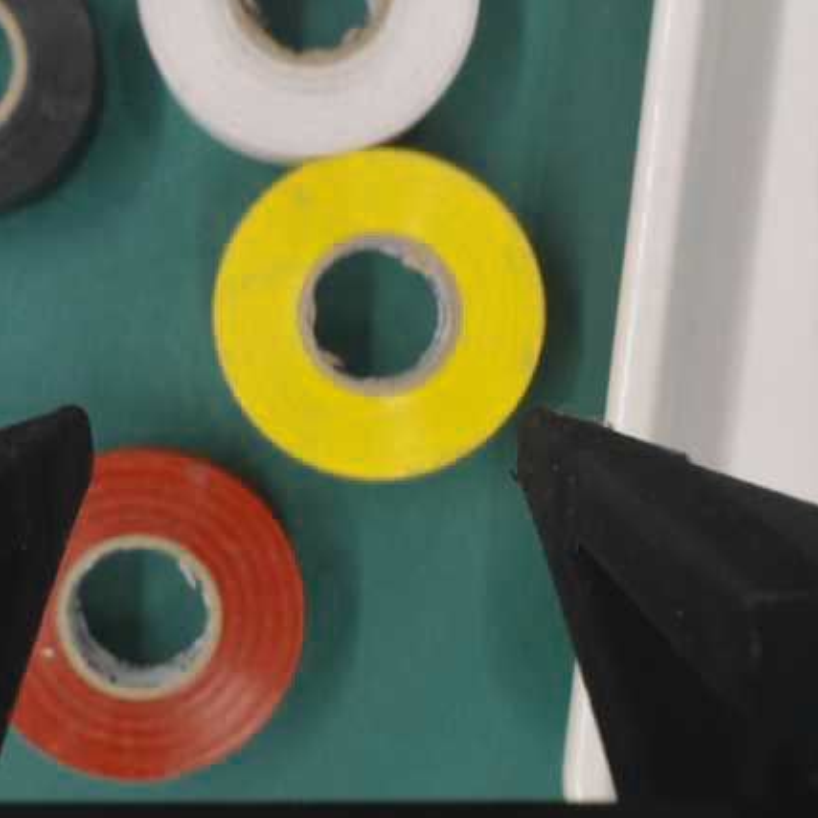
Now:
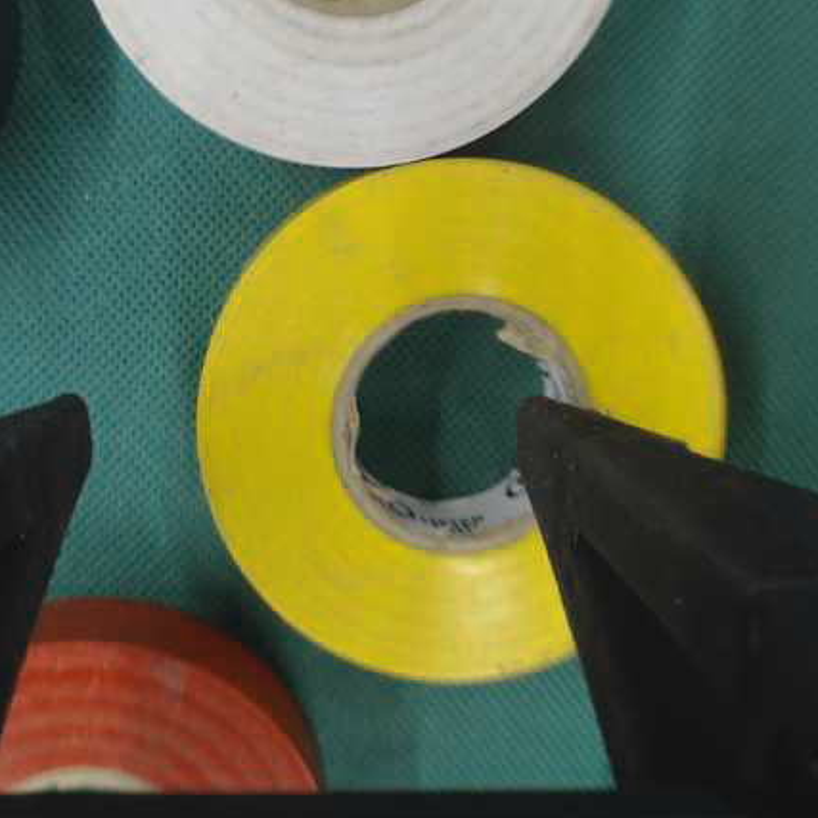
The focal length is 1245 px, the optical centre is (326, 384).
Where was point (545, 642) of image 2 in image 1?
[438, 453]
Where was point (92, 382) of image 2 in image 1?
[146, 302]
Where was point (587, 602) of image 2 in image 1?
on the gripper
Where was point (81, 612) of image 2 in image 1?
[138, 447]
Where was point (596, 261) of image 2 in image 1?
[461, 212]
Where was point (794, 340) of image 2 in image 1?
[599, 274]
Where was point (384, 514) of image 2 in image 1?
[332, 372]
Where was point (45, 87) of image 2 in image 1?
[119, 114]
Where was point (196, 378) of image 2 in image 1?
[213, 298]
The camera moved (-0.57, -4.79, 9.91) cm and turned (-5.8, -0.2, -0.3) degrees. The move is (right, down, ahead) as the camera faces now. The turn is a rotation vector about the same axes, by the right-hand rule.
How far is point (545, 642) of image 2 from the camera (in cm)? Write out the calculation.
In image 1: (438, 453)
Lens distortion: small
Without the rotation = (438, 453) rotated by (5.8, 0.2, 0.3) degrees = (442, 327)
Shift in y = 327 - 642 = -315 px
Pixels from centre = 327 - 384 = -57 px
Depth = (focal length · move down - pixels from centre · move ahead) / shift = (1245 · (-4.79) - (-57) · 9.91) / (-315) = (-5963.55 - (-564.87)) / (-315) = -5398.68 / (-315) = 17.1 cm
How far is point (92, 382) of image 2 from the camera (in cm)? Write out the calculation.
In image 1: (146, 302)
Lens distortion: small
Without the rotation = (146, 302) rotated by (5.8, 0.2, 0.3) degrees = (149, 173)
Shift in y = 173 - 382 = -209 px
Pixels from centre = 173 - 384 = -211 px
Depth = (focal length · move down - pixels from centre · move ahead) / shift = (1245 · (-4.79) - (-211) · 9.91) / (-209) = (-5963.55 - (-2091.01)) / (-209) = -3872.54 / (-209) = 18.5 cm
